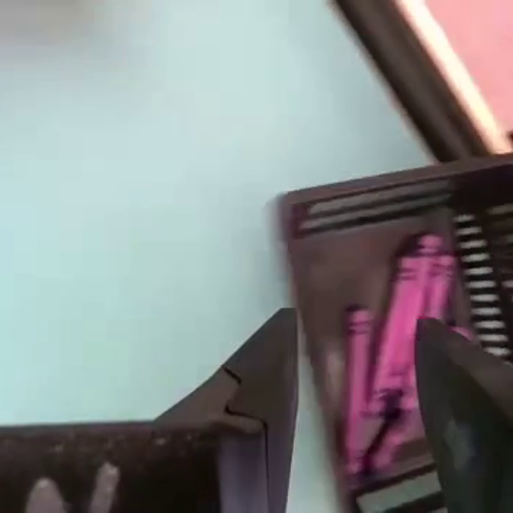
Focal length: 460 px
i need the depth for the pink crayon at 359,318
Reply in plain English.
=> About 22.7 centimetres from the camera.
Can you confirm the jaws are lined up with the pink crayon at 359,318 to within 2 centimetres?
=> no
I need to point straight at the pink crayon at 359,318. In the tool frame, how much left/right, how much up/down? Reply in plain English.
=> The gripper should go 1.1 centimetres to the right and 5.1 centimetres down.
